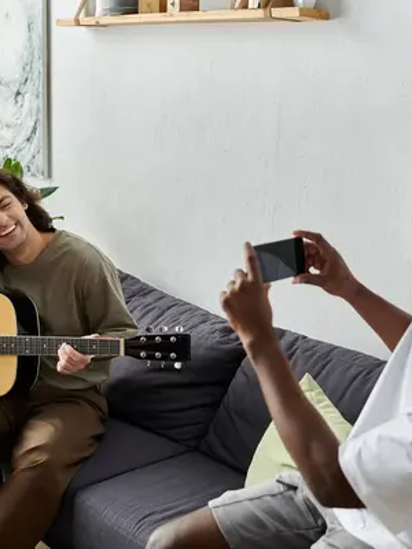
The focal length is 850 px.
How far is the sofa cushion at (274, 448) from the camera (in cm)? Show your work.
Edges: (318, 383), (245, 487)
Actual size ≈ 28.6 cm
Size in the image = √((318 - 245)² + (487 - 383)²) = 127 px
Depth = focal length · actual size / size in the image = 850 · 28.6 / 127 = 191.4 cm
